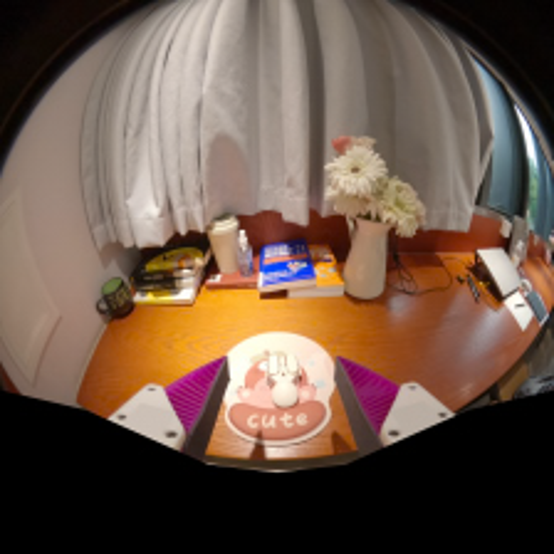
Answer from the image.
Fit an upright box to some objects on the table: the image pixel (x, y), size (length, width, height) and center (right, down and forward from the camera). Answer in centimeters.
- pink cartoon placemat: [280, 387], [24.1, 20.4, 4.0], [0.4, 18.6, 35.8] cm

